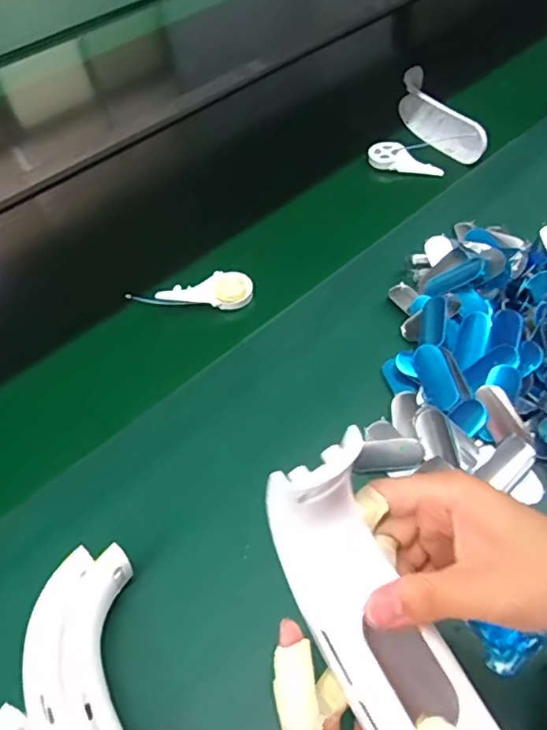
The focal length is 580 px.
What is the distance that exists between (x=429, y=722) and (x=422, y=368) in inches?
10.82

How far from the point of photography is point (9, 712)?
1.186ft

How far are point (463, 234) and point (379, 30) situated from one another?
1.308 meters

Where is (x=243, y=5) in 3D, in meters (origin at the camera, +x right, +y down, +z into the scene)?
(-0.101, -1.229, 1.868)

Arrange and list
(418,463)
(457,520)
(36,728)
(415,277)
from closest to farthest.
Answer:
(457,520) → (36,728) → (418,463) → (415,277)

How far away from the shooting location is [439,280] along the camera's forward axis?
0.528 metres

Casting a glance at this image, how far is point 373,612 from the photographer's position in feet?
0.845

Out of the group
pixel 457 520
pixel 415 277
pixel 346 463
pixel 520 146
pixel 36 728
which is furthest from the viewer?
pixel 520 146

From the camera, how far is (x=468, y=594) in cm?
26.5

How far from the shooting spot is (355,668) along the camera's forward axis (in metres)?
0.267

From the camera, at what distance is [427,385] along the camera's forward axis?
47.5cm

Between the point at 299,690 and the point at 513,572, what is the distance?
0.105 m

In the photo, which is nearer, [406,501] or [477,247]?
[406,501]

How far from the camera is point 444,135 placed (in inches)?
27.04

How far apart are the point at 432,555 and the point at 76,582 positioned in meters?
0.232

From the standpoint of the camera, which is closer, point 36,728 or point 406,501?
point 406,501

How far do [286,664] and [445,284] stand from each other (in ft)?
1.196

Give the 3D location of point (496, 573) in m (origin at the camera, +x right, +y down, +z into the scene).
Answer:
(0.099, 0.091, 0.268)

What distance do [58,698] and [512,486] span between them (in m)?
0.322

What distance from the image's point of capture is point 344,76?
5.810ft

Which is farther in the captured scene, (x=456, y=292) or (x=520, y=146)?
(x=520, y=146)

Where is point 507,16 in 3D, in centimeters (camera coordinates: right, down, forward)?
(57.8, -85.8, 134.0)

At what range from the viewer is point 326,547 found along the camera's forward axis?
26.3 centimetres
